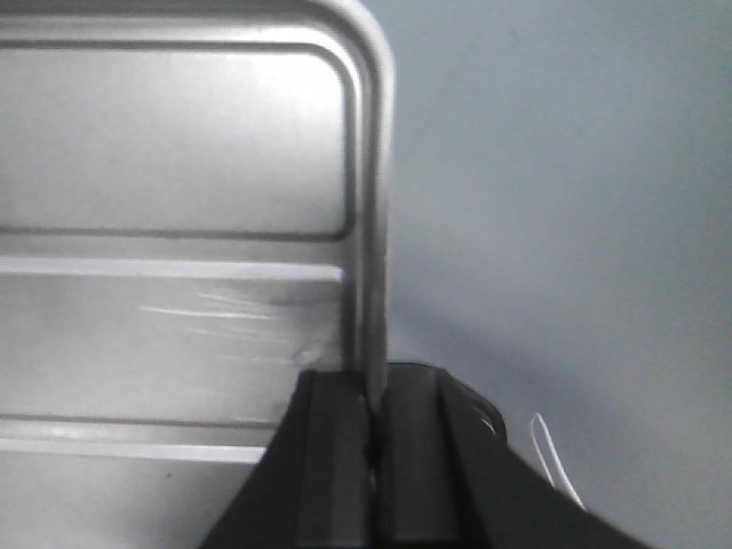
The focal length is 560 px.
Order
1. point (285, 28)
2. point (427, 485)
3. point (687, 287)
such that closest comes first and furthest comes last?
point (427, 485) < point (285, 28) < point (687, 287)

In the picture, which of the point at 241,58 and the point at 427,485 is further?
the point at 241,58

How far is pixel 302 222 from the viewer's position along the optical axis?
0.116 meters

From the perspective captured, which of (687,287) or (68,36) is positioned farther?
(687,287)

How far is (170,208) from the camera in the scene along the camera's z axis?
0.116 m

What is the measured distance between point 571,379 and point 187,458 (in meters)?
0.895

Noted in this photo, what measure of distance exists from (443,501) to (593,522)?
0.020 meters

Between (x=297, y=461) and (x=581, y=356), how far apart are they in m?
0.929

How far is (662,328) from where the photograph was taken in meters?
0.926

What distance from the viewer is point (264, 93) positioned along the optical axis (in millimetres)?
108

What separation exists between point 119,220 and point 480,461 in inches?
3.35

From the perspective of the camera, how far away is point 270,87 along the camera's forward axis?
0.108 metres

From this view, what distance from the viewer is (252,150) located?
11.2 cm

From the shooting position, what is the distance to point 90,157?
0.113m

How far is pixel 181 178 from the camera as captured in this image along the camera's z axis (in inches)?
4.46

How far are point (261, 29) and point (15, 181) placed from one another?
5.9 centimetres

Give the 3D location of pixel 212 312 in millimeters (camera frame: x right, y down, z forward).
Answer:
(-32, 12, 118)

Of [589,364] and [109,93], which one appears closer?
[109,93]

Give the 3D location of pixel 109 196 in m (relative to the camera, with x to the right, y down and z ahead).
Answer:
(-0.052, -0.012, 0.115)

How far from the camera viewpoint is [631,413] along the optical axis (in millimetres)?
950

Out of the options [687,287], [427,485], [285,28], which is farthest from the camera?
[687,287]

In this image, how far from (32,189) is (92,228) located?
1.3 cm

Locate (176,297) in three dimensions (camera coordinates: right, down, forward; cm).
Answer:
(-3.9, 0.9, 11.8)
